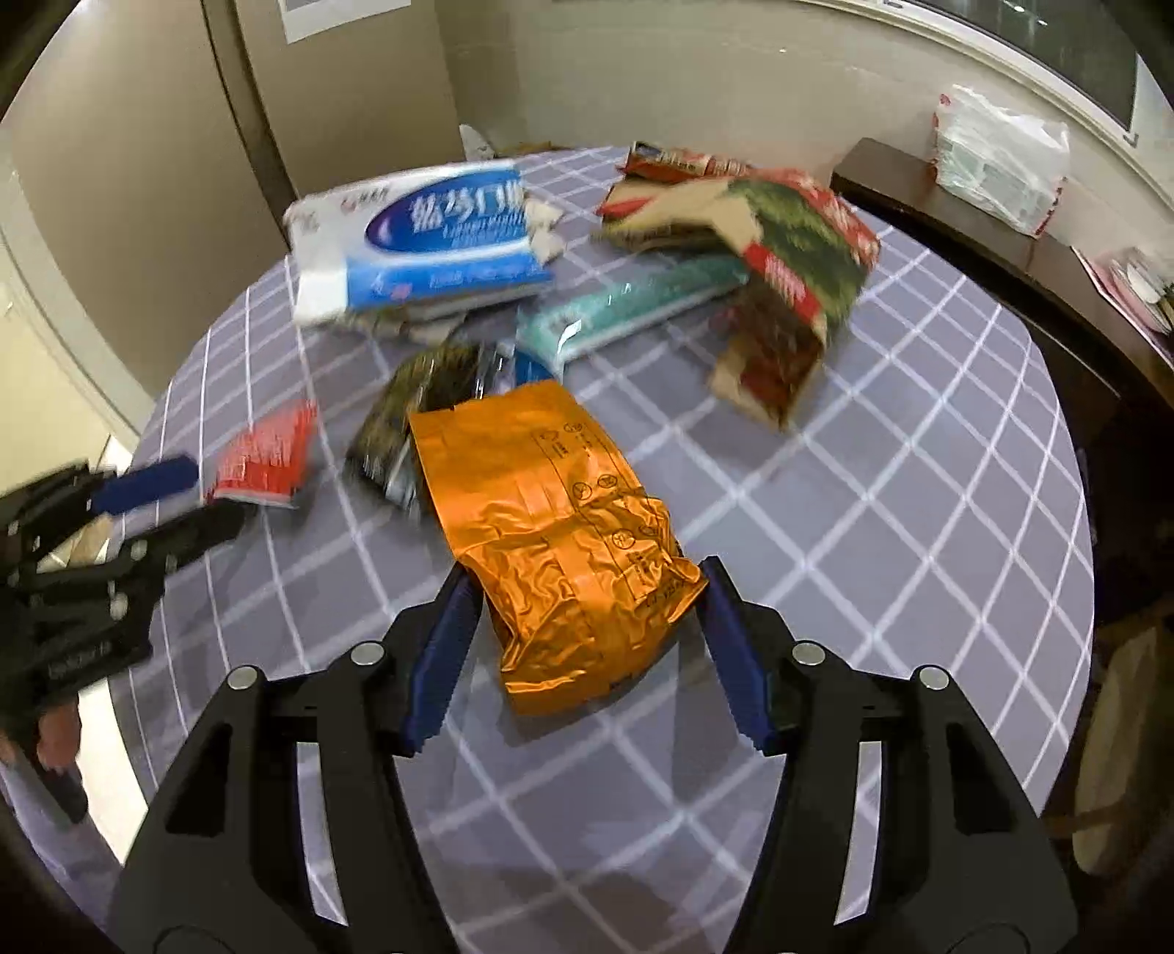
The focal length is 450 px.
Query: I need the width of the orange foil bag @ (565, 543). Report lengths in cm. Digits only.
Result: 5.2
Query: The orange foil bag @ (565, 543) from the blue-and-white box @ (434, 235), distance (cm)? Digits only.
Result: 16.5
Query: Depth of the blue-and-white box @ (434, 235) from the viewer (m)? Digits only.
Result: 0.189
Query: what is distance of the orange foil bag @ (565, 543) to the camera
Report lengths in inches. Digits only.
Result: 4.2
